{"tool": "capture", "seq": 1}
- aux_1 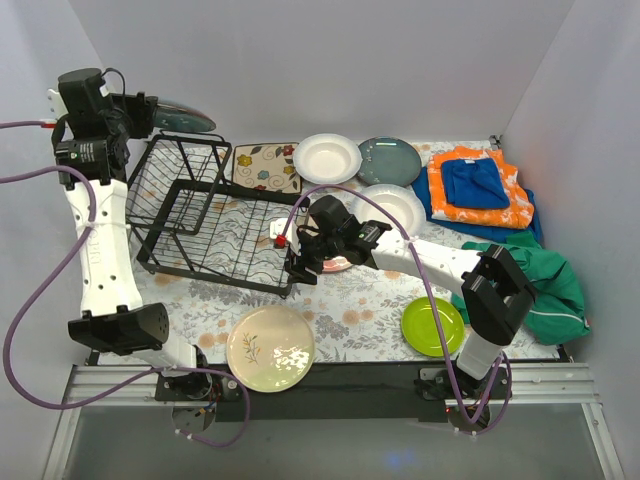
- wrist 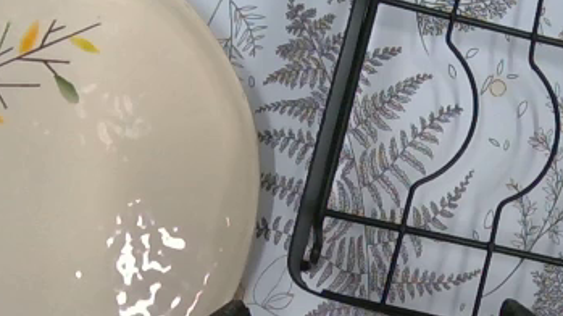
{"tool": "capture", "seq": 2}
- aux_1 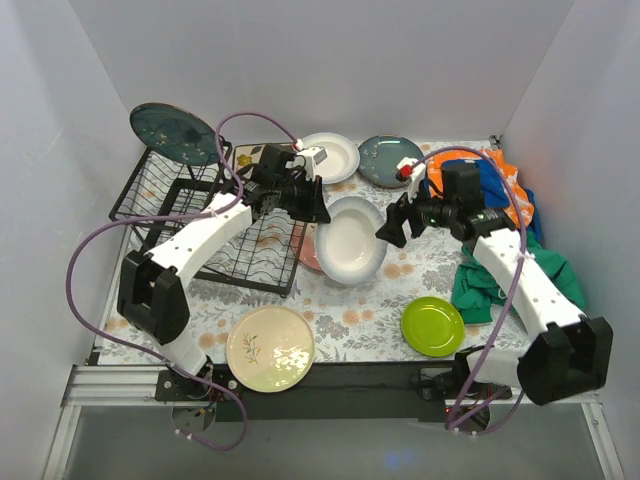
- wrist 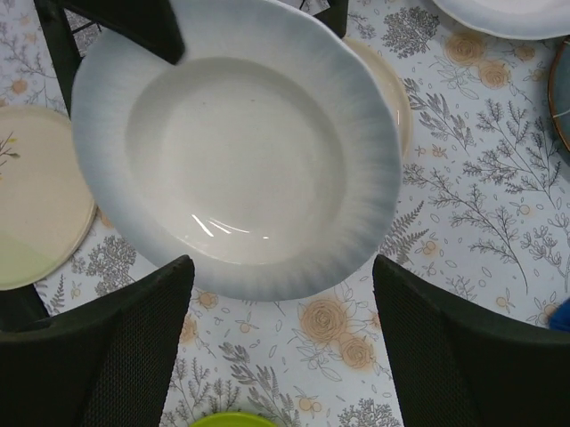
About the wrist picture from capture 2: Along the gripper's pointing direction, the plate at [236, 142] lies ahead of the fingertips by 9.9 centimeters.
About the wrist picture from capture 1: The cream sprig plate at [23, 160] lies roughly 18.8 centimeters from the fingertips.
